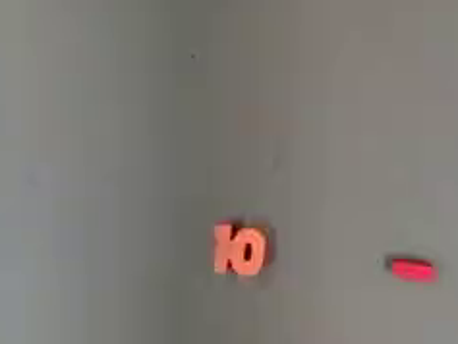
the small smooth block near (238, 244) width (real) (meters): 0.039
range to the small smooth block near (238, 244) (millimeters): 578
